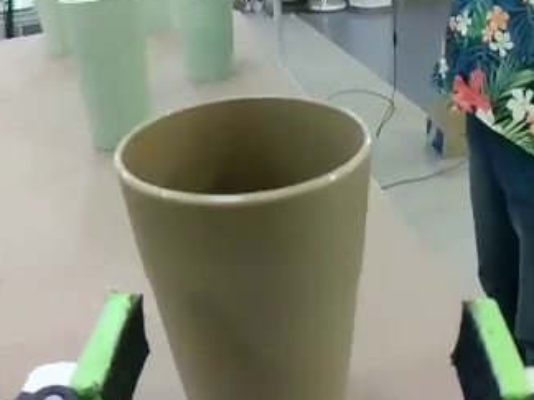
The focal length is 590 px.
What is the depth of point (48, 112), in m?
0.73
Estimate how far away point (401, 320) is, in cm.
33.9
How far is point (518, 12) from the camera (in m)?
0.65
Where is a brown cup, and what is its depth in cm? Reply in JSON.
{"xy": [246, 272], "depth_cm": 17.4}
